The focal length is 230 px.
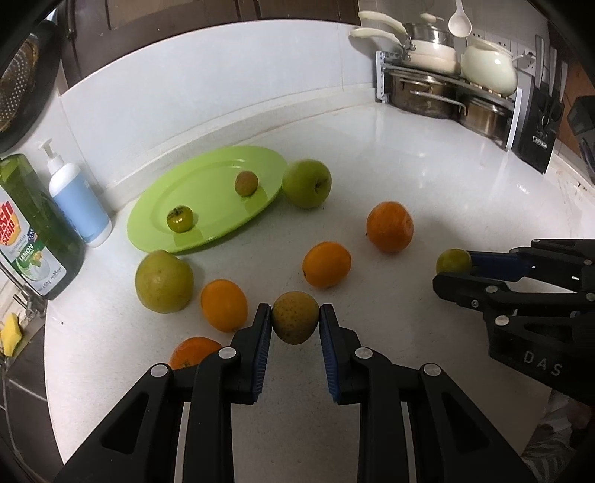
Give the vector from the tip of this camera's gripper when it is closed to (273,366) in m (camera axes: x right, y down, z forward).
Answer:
(-0.013, 0.039, 0.004)

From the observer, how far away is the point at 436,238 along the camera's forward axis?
18.6 centimetres

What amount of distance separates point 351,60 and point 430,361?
65.0cm

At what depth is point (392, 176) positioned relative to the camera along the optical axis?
0.26 m

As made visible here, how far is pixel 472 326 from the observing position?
0.13 metres

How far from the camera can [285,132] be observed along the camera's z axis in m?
0.40

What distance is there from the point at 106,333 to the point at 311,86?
574 mm

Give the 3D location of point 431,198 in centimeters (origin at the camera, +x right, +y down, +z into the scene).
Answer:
(15.7, -6.2, 22.4)

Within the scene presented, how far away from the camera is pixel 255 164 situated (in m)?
0.29

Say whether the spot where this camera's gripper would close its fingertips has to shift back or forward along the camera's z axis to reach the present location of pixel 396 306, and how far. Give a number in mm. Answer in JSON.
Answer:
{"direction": "forward", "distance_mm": 20}

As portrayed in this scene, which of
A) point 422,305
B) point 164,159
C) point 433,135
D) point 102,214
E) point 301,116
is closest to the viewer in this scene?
point 422,305

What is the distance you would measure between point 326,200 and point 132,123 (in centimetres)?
33.9

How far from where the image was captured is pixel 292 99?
0.41 m

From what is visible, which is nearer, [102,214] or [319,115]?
[102,214]

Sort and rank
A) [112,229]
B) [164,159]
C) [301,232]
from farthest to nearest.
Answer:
[164,159] > [112,229] > [301,232]

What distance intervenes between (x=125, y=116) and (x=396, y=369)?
441mm

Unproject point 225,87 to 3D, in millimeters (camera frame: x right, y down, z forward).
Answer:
(-126, -300, 322)

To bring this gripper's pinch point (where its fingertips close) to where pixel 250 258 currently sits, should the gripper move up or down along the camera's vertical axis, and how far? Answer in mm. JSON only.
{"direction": "up", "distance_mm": 30}

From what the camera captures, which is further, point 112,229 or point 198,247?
point 112,229

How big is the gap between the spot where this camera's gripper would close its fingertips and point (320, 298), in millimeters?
39

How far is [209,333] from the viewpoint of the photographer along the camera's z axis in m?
0.15

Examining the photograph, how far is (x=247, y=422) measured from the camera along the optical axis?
4.35 inches

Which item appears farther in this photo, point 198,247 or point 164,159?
point 164,159

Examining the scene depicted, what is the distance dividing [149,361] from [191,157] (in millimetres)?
343

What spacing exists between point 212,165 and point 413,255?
0.30m

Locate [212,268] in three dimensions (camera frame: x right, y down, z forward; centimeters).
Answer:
(-7.3, 1.4, 19.6)

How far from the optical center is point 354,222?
0.695ft
